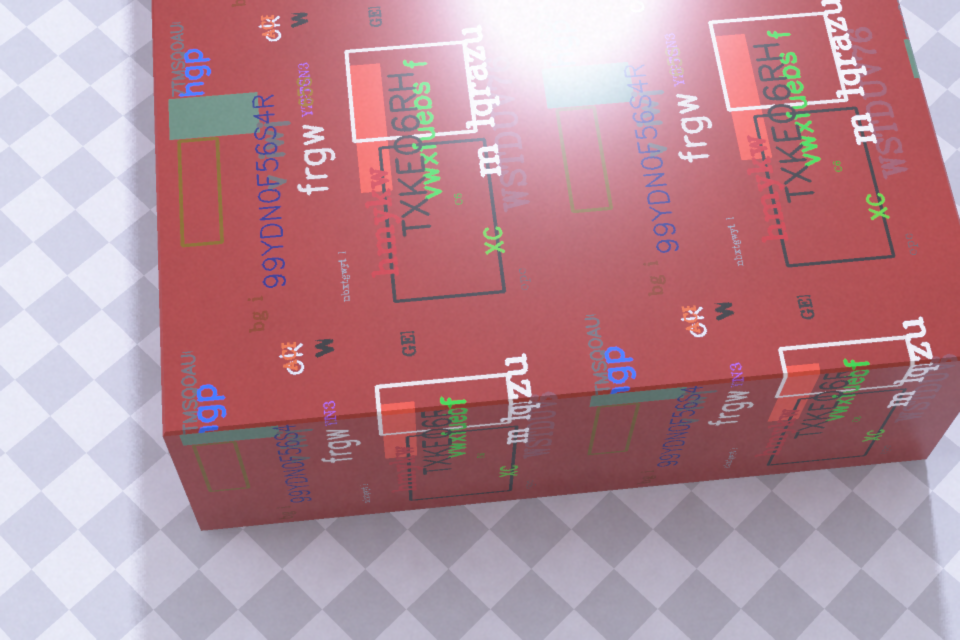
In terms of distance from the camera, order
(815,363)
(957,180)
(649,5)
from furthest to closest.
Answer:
(957,180)
(649,5)
(815,363)

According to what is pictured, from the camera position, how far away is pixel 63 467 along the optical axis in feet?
1.439

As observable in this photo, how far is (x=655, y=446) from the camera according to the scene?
1.353 feet

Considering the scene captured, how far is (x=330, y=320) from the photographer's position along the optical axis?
38.6 cm

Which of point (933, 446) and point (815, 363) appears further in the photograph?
point (933, 446)

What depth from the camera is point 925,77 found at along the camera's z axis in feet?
1.644

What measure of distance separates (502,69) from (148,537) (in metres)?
0.154

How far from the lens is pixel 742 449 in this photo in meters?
0.421

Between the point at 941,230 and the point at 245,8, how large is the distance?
0.611 feet

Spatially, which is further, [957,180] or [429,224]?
[957,180]

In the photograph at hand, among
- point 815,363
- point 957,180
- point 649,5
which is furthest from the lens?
point 957,180

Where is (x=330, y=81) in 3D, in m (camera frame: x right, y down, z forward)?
(-0.038, -0.061, 0.416)

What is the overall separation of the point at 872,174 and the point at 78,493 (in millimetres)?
223

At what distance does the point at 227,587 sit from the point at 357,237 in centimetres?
10.1

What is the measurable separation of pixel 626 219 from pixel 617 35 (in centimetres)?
5.5

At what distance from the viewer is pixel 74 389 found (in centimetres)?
44.9

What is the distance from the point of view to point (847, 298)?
39.1 cm

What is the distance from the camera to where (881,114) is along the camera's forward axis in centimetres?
41.5

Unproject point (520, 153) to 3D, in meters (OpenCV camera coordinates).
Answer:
(0.010, -0.042, 0.408)

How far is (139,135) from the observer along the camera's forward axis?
486 mm

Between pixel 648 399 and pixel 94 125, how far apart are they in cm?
20.2

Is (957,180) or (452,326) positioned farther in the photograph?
(957,180)

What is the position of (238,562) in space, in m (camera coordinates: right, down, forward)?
(-0.063, 0.064, 0.428)
